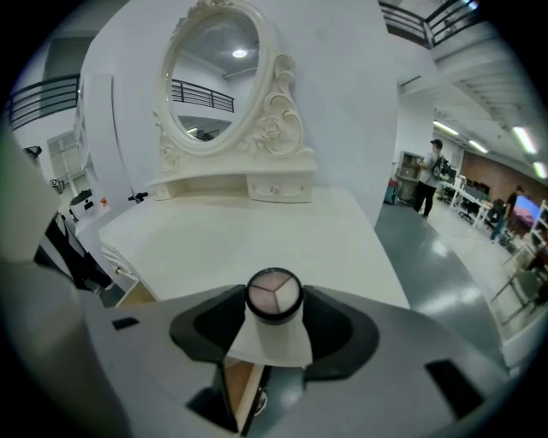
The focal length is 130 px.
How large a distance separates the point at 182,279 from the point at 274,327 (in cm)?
13.4

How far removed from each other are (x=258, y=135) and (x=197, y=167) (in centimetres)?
28.8

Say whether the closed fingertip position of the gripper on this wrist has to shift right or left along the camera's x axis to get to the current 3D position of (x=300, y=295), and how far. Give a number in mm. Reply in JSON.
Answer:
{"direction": "right", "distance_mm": 27}

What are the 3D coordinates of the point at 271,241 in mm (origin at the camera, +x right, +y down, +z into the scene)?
(-7, 33, 205)

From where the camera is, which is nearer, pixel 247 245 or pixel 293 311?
pixel 293 311

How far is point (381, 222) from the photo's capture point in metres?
1.530

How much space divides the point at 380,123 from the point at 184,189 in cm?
79.9

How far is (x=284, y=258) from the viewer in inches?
6.79

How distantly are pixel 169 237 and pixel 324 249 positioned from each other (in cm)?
30.0

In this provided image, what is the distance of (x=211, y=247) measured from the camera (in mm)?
200

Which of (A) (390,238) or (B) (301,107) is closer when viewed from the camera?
(B) (301,107)

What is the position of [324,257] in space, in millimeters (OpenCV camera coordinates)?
(69, 50, 170)

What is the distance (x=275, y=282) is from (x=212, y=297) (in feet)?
0.173

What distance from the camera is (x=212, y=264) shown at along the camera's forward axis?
16.8 cm

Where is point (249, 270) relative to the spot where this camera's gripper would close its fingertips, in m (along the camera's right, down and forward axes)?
(-0.026, 0.011, 0.052)

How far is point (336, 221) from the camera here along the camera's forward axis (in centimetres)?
24.1

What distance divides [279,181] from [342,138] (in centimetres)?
26.1

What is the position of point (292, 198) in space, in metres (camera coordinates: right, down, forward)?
(0.042, -0.056, 0.316)

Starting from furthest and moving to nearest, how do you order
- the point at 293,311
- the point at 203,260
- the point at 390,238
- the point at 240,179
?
the point at 390,238
the point at 240,179
the point at 203,260
the point at 293,311

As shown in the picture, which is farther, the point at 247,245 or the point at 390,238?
the point at 390,238

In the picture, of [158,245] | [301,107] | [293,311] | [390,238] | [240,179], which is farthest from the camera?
[390,238]

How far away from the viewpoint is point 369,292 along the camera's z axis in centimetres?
11.5

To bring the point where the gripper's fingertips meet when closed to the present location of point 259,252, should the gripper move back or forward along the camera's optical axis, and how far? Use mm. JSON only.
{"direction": "forward", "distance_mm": 79}

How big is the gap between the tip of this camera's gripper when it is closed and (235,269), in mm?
71

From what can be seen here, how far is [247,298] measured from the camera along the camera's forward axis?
0.097 metres

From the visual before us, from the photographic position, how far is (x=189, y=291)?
131 mm

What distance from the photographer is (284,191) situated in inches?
12.13
